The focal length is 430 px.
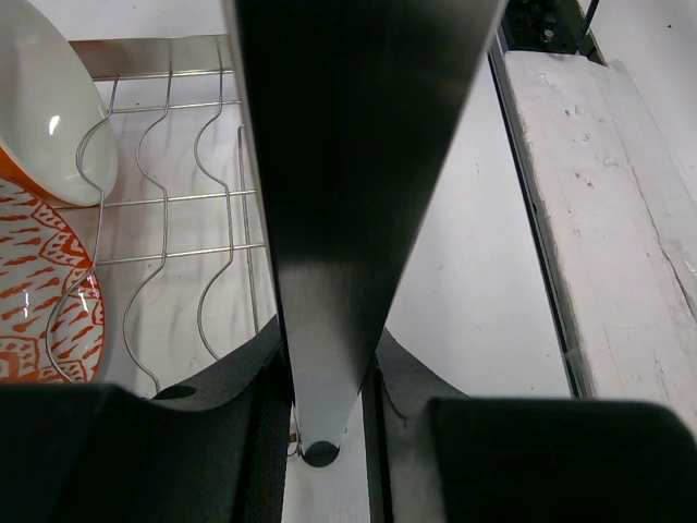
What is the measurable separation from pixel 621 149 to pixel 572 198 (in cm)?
8.8

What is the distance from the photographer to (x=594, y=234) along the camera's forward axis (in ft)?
1.083

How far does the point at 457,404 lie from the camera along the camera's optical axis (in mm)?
37

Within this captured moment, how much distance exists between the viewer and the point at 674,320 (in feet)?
0.981

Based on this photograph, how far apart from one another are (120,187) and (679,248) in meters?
0.437

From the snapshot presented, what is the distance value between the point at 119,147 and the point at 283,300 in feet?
1.104

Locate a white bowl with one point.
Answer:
(44, 109)

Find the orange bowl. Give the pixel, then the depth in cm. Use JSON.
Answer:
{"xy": [33, 295], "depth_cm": 22.5}

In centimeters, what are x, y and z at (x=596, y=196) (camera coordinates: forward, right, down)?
(34.9, 20.6, -5.6)

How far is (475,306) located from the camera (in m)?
0.298

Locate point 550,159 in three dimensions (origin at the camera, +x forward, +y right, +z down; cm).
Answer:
(36.7, 17.6, -9.1)

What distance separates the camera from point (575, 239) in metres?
0.327

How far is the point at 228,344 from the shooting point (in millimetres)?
270

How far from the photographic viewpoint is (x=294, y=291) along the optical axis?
2.73 inches

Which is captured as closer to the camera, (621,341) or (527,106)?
(621,341)

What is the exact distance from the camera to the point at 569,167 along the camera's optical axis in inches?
14.32

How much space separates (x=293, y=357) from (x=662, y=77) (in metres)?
0.548

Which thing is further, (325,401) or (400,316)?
(400,316)

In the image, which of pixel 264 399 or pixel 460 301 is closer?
pixel 264 399
